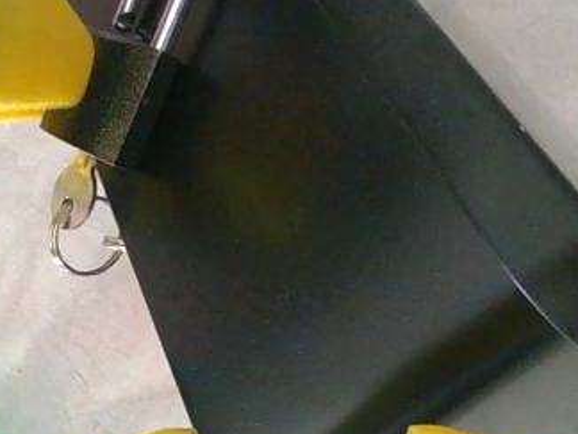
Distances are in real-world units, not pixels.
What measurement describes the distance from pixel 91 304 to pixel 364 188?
1.107 feet

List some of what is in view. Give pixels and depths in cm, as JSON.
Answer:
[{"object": "key", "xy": [75, 199], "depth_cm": 17.1}, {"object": "padlock", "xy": [123, 97], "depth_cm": 15.0}]

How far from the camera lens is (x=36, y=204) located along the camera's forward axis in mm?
489

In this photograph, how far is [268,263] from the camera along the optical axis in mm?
136

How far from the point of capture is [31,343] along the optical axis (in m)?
0.457

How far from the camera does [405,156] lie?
12.3 cm

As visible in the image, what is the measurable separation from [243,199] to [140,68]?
1.42 inches

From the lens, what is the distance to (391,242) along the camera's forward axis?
0.398 feet

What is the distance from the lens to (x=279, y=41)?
0.140m

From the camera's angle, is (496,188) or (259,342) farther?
(259,342)

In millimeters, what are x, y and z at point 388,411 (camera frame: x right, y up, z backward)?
(16, -32, -116)

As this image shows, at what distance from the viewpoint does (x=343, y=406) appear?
0.119m

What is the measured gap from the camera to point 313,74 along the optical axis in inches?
5.39

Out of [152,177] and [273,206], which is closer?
[273,206]

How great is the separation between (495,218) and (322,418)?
0.044 m

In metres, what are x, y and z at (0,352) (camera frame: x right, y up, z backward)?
(-0.194, -0.091, -0.473)
